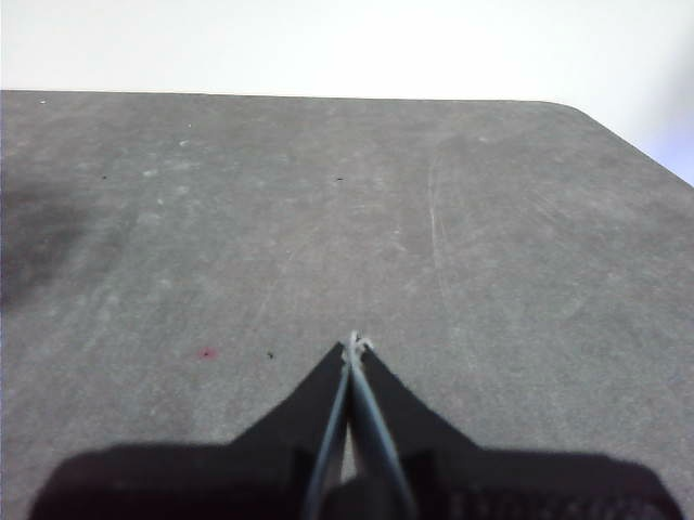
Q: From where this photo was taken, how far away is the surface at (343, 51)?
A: 26.9 inches
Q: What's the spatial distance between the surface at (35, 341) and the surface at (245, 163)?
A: 11.2 inches
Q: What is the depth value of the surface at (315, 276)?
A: 14.1 inches
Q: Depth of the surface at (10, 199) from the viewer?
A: 16.8 inches
